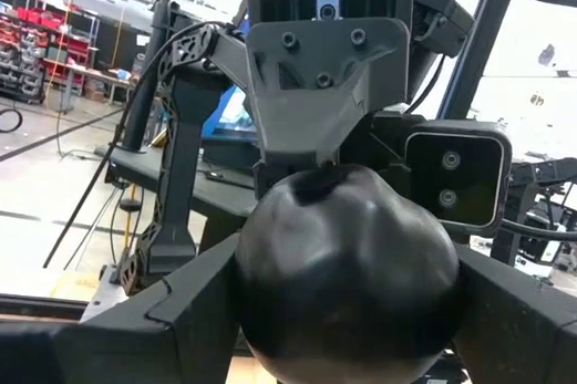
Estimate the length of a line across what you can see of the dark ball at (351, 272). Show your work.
True size ≈ 5.1 cm
Edge pixels: (239, 272), (459, 272)
Size in the image = 459 − 239 = 220 px
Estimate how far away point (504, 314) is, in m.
0.072
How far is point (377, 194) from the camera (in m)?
0.081
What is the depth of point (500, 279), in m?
0.076
